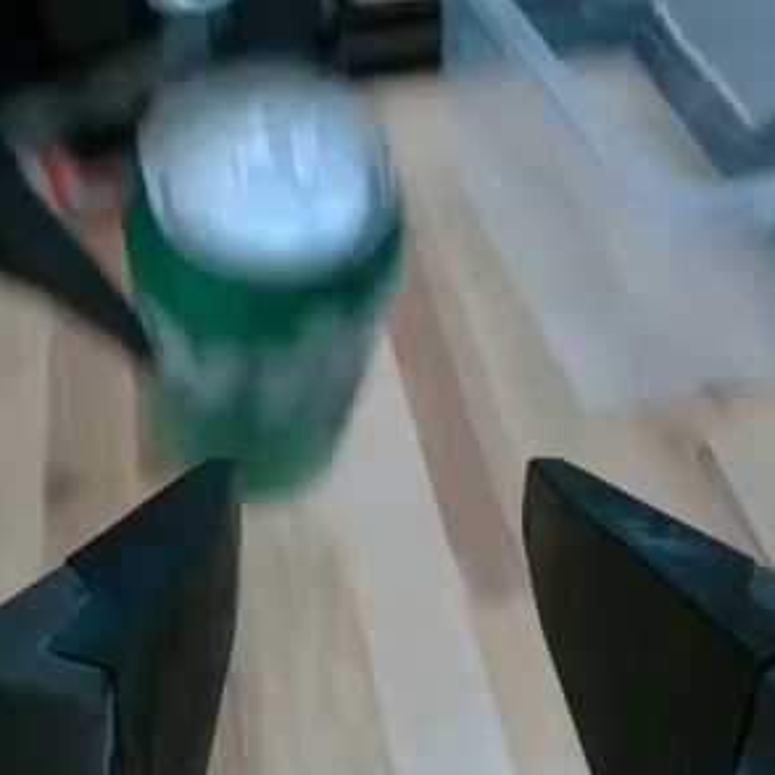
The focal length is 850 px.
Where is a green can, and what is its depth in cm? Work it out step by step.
Pixel: (264, 214)
Edge pixels: (128, 255), (386, 295)
Apparent size = √((386 − 128)² + (295 − 255)²) = 261 px
Actual size ≈ 5.9 cm
Distance = focal length × actual size / apparent size = 850 × 5.9 / 261 = 19.2 cm
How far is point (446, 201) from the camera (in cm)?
50.7
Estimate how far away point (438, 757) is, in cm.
31.2
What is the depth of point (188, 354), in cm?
19.6
